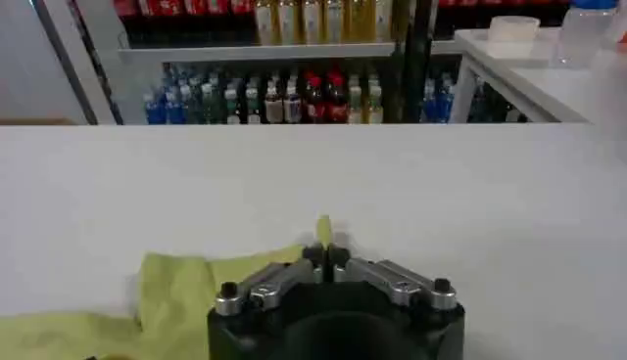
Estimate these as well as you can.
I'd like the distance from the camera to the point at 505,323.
0.183 m

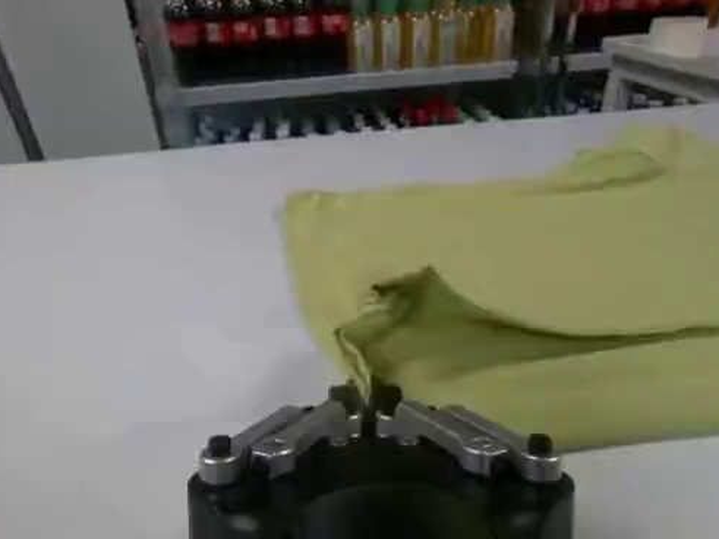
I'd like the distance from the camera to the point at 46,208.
0.418 m

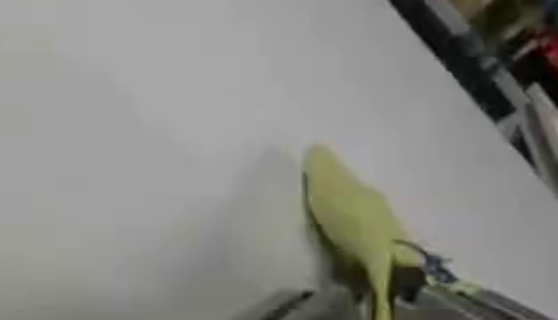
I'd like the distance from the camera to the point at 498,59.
1.271 m

